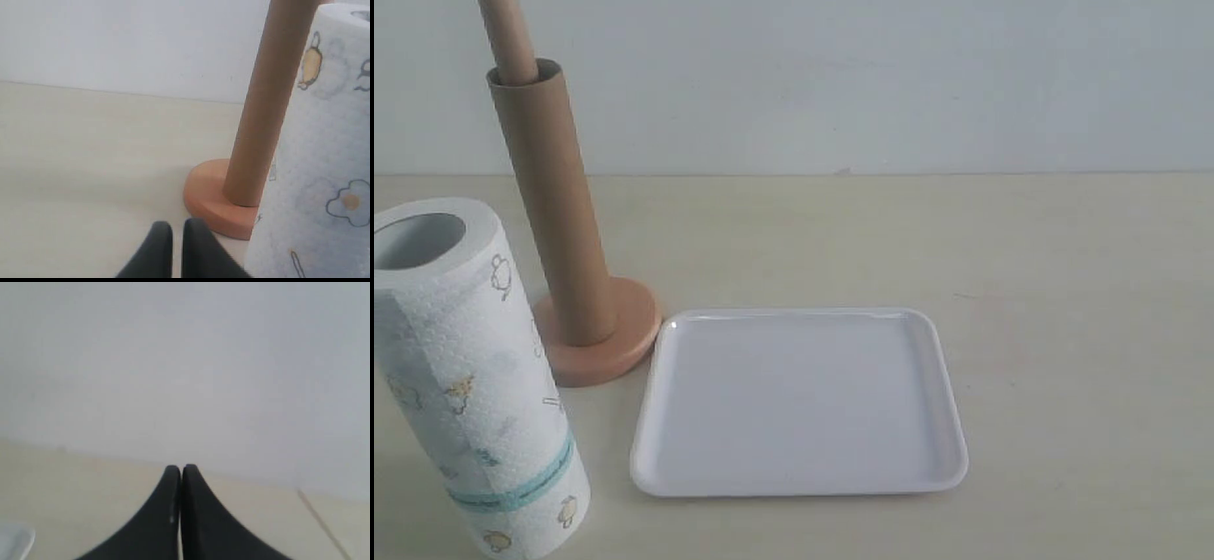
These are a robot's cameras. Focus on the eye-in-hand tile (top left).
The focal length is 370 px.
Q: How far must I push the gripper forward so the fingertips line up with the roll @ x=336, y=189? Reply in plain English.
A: Measured along the approach axis, the fingertips are short of the roll @ x=336, y=189 by 0.058 meters.
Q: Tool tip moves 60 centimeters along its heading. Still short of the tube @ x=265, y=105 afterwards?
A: no
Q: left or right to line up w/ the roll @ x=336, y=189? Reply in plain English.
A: Relative to the gripper, the roll @ x=336, y=189 is on the right.
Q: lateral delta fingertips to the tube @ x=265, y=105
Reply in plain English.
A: The sideways correction needed to align the end effector with the tube @ x=265, y=105 is 0.081 meters right.
